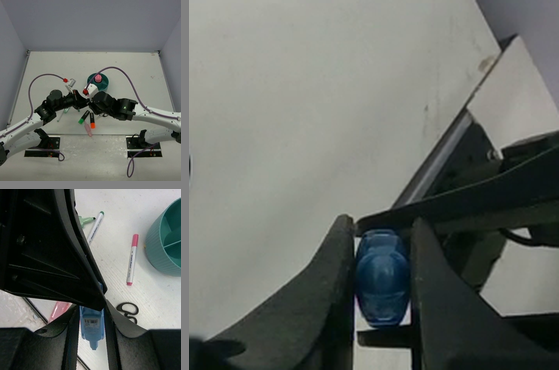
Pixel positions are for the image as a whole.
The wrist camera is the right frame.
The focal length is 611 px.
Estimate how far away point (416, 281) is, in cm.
10.2
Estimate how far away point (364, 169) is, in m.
0.479
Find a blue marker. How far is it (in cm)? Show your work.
Position in the image: (380, 278)
Endpoints: (382, 230), (382, 328)
Span in pixels = 328 - 230 = 98 px
True span: about 2.2 cm
Distance = focal length * true span / span in pixels = 611 * 2.2 / 98 = 13.7 cm
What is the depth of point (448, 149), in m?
0.571
